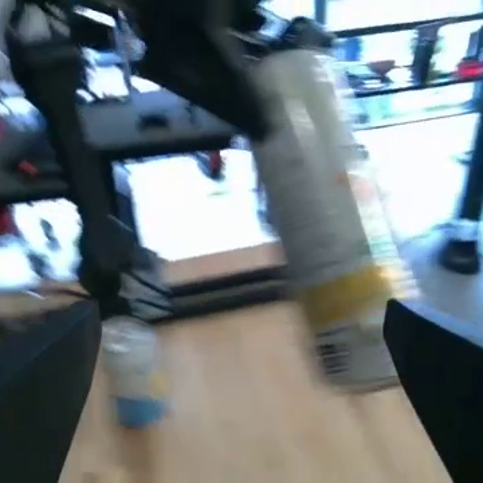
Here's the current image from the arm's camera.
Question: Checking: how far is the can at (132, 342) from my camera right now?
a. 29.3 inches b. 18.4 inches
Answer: b. 18.4 inches

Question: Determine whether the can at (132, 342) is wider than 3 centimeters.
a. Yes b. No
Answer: a. Yes

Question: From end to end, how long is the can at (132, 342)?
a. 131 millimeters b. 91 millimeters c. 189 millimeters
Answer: a. 131 millimeters

